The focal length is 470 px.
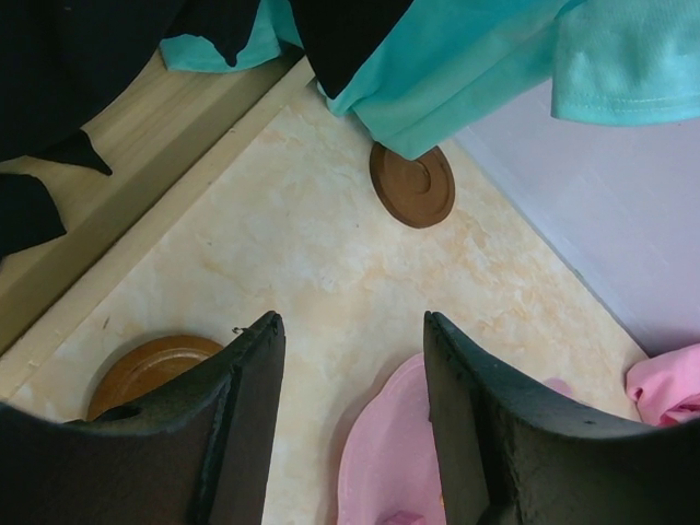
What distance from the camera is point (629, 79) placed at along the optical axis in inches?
9.62

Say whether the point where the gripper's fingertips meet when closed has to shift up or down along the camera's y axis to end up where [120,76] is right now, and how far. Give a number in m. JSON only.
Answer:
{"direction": "up", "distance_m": 0.110}

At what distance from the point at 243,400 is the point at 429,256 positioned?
0.412 metres

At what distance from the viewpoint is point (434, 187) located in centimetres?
50.8

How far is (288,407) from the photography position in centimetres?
36.4

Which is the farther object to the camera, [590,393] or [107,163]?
[590,393]

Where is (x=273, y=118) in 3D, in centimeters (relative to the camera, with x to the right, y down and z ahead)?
(-6.8, -12.8, 42.2)

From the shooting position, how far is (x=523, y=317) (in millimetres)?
555

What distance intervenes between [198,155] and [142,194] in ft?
0.181

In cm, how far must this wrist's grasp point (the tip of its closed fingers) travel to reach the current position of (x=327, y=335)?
25.5

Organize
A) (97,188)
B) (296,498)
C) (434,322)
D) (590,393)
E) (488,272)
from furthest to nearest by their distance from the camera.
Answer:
(590,393) → (488,272) → (296,498) → (97,188) → (434,322)

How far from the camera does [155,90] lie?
36.0 cm

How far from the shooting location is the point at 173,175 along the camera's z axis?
351 millimetres

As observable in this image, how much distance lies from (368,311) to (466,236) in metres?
0.170

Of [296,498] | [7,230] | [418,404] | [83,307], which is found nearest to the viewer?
[7,230]

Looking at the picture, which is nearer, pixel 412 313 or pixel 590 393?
pixel 412 313

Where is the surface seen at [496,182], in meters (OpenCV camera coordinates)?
(0.183, -0.101, 0.591)

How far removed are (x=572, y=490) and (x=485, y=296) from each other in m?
0.489

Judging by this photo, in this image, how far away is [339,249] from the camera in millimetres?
428

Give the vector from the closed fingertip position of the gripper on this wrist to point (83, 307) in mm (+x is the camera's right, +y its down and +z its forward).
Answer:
(-168, 9, 146)

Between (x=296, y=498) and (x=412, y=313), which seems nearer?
(x=296, y=498)

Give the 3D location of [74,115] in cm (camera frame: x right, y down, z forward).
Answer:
(-14.0, -7.5, 24.0)

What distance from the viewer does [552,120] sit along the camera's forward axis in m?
0.526

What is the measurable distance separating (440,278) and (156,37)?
34.6 cm

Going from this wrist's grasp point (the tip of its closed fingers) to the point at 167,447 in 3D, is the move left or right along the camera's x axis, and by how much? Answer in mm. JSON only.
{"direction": "left", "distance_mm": 23}

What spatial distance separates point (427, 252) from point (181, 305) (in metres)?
0.256

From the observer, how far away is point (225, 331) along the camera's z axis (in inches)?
13.83
